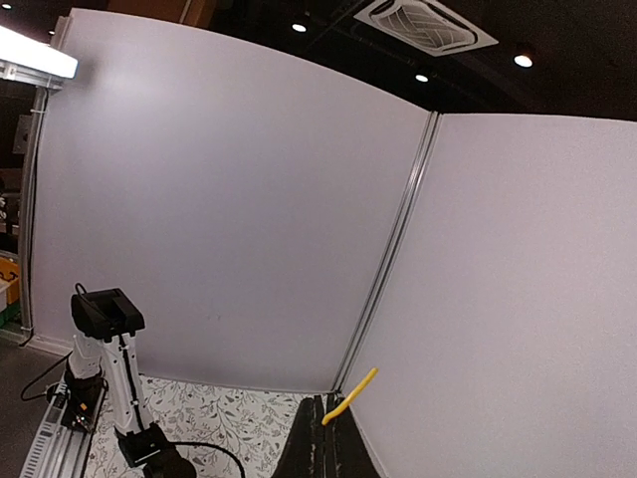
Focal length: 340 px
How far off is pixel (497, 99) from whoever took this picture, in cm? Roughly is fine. 331 cm.
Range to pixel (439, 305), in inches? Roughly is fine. 30 in.
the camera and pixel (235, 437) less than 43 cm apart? No.
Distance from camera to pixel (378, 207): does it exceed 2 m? No.
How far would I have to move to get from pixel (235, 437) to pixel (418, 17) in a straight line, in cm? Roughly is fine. 299 cm.
